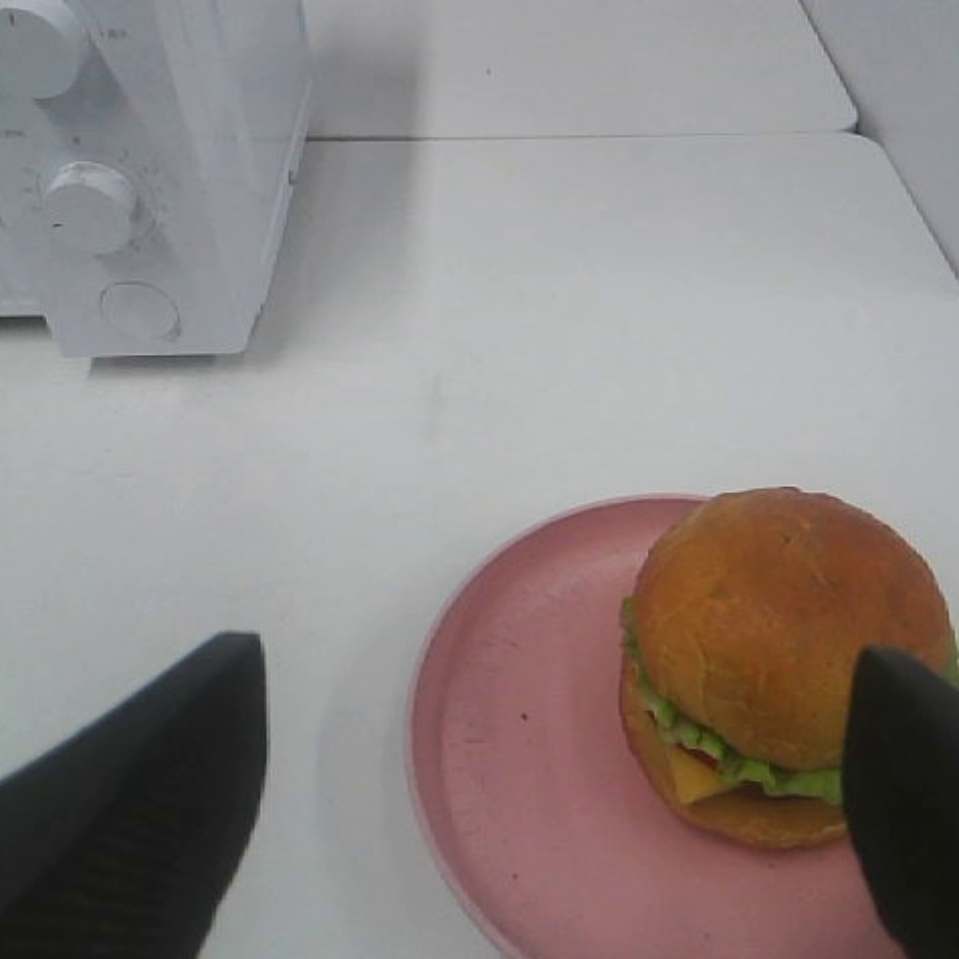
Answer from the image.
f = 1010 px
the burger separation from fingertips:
19 cm
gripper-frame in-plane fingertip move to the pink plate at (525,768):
Left by 1 cm, down by 17 cm
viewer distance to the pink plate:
37 cm
